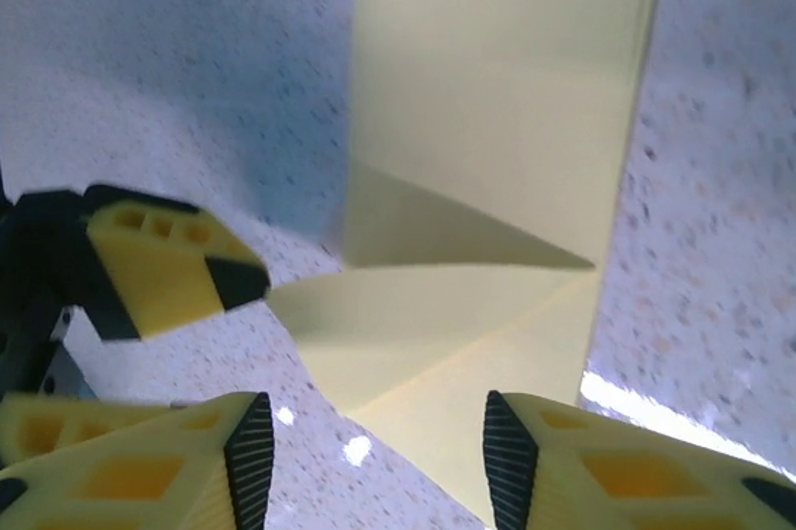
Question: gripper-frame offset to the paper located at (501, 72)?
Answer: 0.033 meters right, 0.037 meters up and 0.085 meters forward

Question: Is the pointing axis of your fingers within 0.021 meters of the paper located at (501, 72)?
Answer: no

